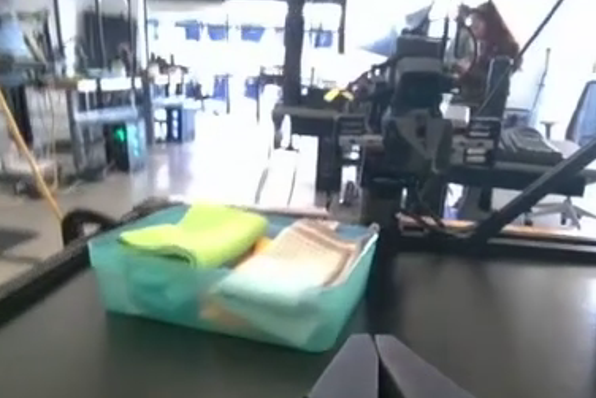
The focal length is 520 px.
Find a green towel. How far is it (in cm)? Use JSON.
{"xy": [216, 233], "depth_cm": 51.0}
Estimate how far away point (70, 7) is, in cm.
377.6
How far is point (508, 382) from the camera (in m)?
0.43
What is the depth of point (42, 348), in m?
0.43
